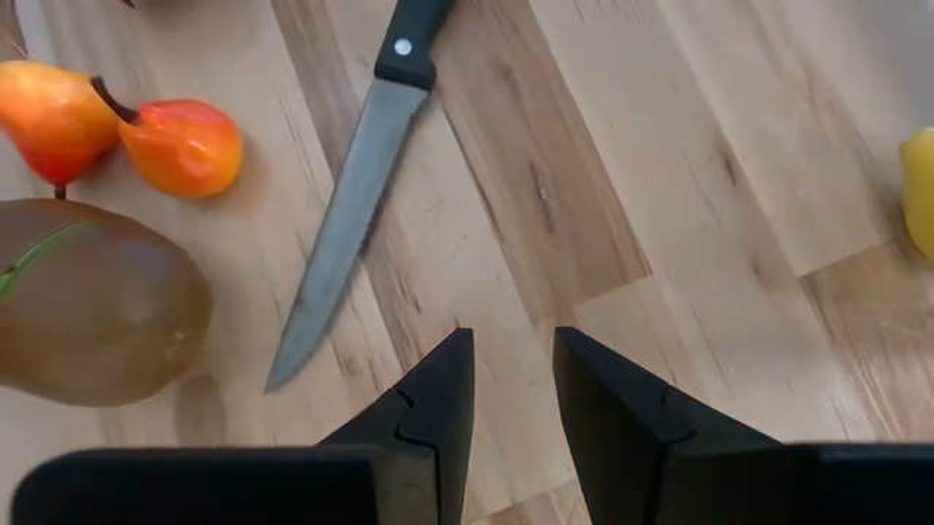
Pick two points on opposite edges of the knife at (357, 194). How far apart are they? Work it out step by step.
Physical size ≈ 1.7 cm
Edge pixels: (334, 187), (382, 203)
Size in pixels = √((382 - 334)² + (203 - 187)²) = 51 px
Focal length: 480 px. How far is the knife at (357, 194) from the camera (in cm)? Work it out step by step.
Depth = focal length × physical size / size in pixels = 480 × 1.7 / 51 = 16.0 cm
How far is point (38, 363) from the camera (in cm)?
11.3
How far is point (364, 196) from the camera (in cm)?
15.7
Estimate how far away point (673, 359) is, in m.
0.152
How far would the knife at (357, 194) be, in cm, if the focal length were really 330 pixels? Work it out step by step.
Depth = focal length × physical size / size in pixels = 330 × 1.7 / 51 = 11.0 cm
